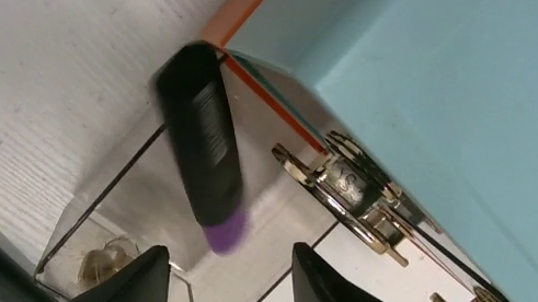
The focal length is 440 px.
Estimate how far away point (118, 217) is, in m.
0.22
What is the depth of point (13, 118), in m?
0.20
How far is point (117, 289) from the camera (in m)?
0.10
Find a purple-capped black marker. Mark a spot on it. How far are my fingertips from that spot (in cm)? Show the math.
Where the fingertips would meet: pixel (230, 252), depth ~ 14.9 cm
Purple-capped black marker: pixel (191, 92), depth ~ 13.9 cm
Ahead = object depth - fingertip depth = 13.9 - 14.9 = -1.0 cm
Right of the fingertips ~ -1.2 cm
Down from the fingertips ~ -5.3 cm
Distance = sqrt(ahead**2 + right**2 + down**2) = sqrt((-1.0)**2 + (-1.2)**2 + (-5.3)**2) = 5.5 cm
